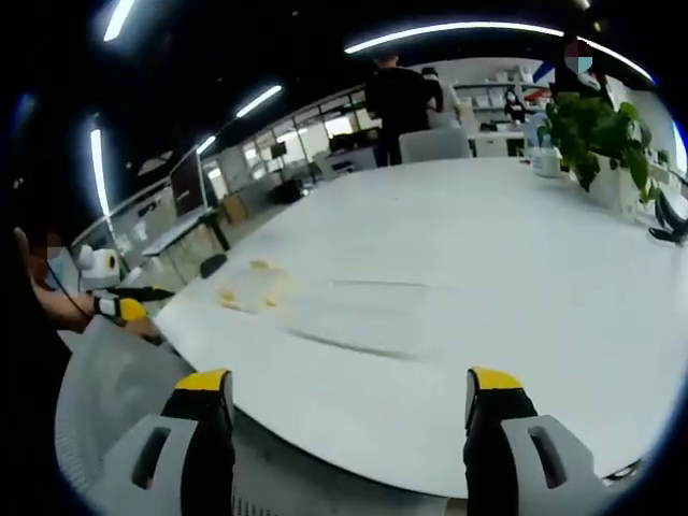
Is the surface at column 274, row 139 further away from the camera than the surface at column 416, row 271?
Yep.
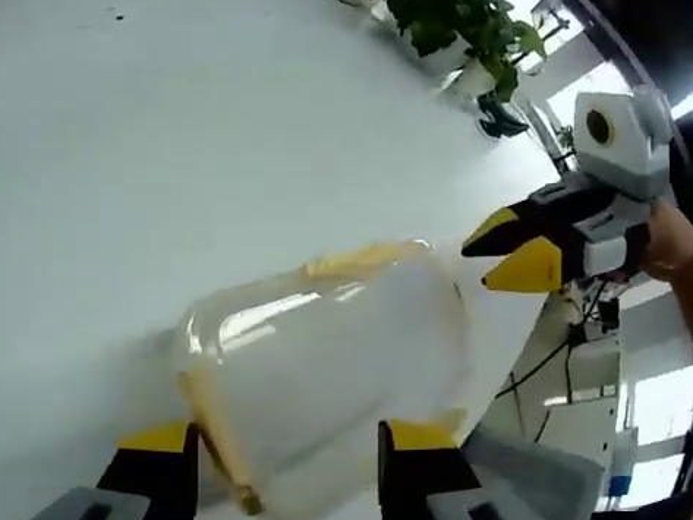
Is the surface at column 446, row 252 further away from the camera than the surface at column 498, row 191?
Nope.
